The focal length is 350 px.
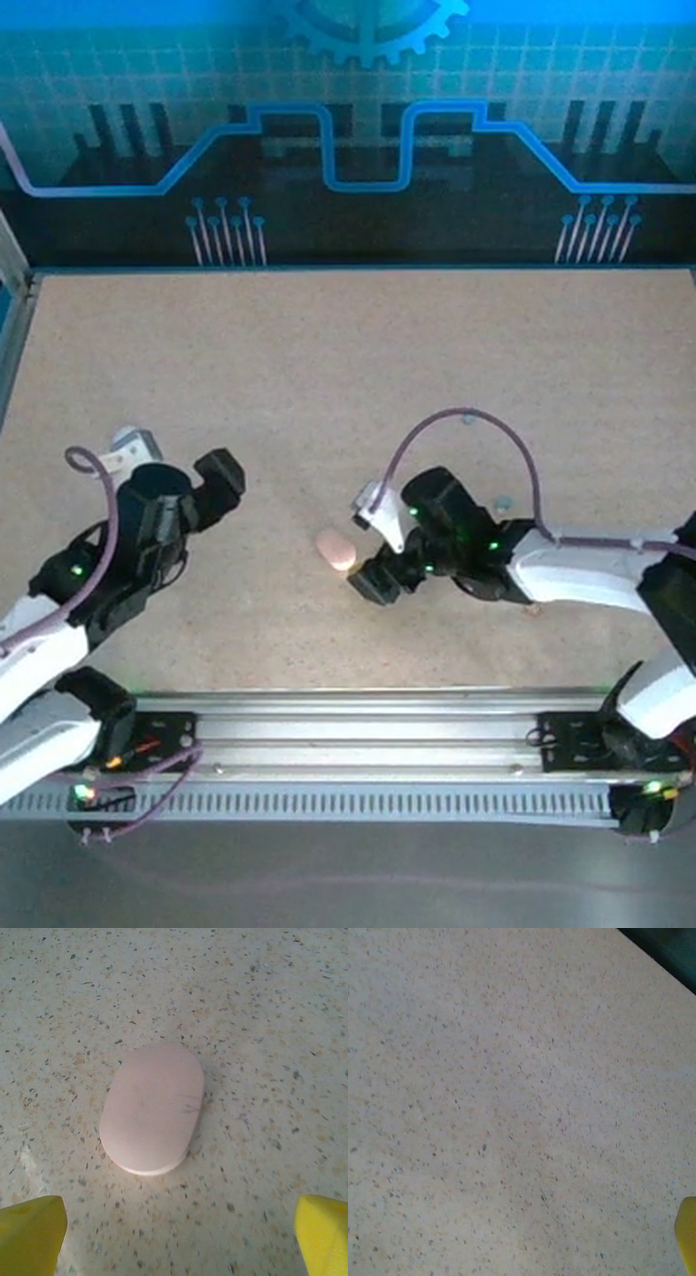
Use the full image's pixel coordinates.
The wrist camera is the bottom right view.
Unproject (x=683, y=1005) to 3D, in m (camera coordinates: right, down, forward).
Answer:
(0.248, -0.151, 0.550)

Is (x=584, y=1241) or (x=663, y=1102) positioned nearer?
(x=584, y=1241)

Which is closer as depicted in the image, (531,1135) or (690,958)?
(531,1135)

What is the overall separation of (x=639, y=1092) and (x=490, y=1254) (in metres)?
0.254

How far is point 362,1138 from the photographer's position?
0.222m

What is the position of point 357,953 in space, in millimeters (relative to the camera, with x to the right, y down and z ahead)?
(-130, -117, 262)

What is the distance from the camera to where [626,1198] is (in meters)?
0.340

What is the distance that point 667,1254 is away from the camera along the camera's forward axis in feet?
1.136

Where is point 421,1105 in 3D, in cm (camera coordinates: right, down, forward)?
(-7.4, 0.3, 25.2)

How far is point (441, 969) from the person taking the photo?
0.997 feet

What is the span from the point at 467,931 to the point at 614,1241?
322 mm

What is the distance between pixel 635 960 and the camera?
51.3 cm

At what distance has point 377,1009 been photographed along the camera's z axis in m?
0.257

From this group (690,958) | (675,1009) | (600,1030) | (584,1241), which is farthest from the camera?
(690,958)

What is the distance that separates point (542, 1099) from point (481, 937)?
0.583ft

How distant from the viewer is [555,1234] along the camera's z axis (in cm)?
28.3

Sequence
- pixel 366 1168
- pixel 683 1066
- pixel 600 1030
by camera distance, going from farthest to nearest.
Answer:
pixel 683 1066
pixel 600 1030
pixel 366 1168

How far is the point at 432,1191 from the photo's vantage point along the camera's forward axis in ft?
0.780

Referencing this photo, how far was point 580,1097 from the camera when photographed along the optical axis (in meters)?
0.351

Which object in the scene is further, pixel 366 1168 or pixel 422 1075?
pixel 422 1075

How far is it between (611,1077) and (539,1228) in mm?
187

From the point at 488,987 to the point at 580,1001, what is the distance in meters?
0.124

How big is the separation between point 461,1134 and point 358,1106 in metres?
0.076
